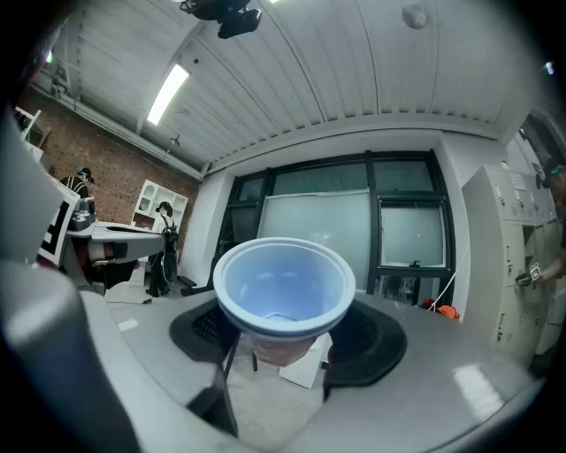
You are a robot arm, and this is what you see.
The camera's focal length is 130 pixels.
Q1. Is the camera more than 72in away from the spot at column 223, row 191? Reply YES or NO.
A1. YES

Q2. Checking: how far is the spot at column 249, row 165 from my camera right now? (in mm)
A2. 2363mm

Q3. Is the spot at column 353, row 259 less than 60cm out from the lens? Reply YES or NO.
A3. NO

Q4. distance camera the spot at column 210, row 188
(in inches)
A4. 108.0in

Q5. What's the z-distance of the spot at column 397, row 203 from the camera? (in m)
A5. 1.248m

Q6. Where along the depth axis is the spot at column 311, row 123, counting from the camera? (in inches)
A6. 63.0in

